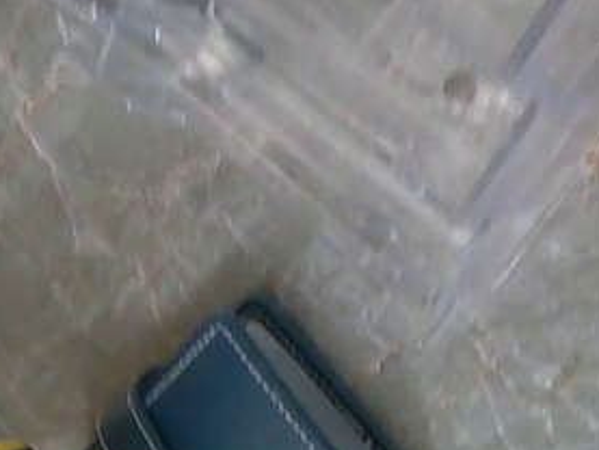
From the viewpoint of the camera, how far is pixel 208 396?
0.719ft

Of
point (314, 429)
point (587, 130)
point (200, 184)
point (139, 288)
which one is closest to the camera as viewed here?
point (587, 130)

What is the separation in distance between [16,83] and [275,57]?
93mm

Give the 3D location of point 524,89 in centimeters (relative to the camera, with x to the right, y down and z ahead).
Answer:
(4.8, -2.9, 17.7)

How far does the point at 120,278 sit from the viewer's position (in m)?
0.26

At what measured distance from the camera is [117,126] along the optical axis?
245mm

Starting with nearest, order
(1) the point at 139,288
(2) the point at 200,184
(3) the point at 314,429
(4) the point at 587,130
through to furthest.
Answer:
(4) the point at 587,130 < (3) the point at 314,429 < (2) the point at 200,184 < (1) the point at 139,288

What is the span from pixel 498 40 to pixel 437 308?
0.07 metres

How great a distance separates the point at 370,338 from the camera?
213 millimetres

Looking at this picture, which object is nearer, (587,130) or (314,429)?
(587,130)

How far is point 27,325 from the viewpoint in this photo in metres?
0.28

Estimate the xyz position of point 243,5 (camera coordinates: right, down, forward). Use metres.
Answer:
(-0.013, -0.054, 0.211)

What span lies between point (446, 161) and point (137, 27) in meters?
0.10

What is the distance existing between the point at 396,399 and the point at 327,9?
9.7 centimetres

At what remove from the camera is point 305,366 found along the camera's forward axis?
8.58 inches

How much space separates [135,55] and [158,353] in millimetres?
85

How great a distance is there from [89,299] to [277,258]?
0.233ft

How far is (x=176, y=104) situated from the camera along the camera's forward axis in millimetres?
231

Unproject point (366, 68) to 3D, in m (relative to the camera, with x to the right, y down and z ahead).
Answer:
(0.016, -0.037, 0.196)

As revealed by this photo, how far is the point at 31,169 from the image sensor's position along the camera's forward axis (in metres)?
0.27

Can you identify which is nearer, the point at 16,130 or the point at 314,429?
the point at 314,429

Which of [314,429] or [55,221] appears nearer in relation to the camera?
[314,429]

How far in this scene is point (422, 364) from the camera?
0.678ft
